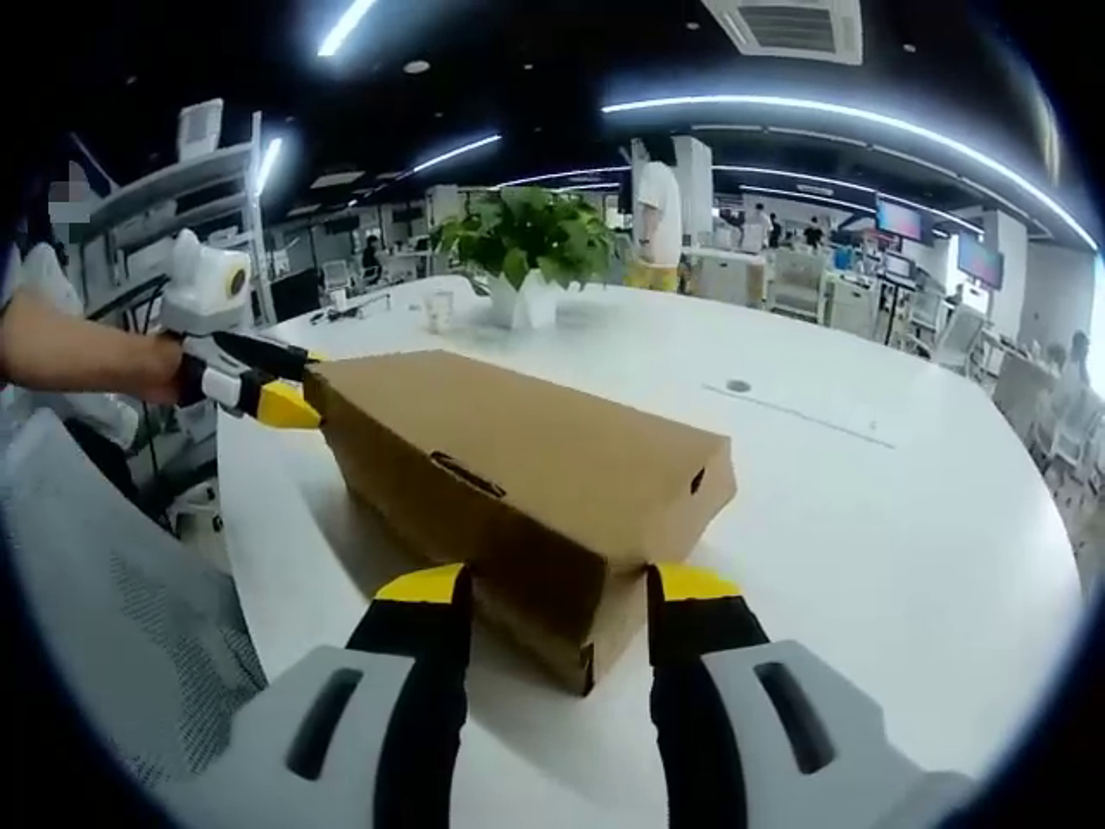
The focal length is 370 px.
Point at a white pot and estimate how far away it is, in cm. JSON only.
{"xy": [527, 310], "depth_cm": 73.0}
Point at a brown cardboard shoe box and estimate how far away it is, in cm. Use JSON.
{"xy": [546, 484], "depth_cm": 12.5}
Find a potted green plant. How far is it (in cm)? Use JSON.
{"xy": [539, 240], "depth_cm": 62.5}
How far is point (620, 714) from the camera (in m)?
0.141
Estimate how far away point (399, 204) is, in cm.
567.2
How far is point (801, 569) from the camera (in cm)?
20.6
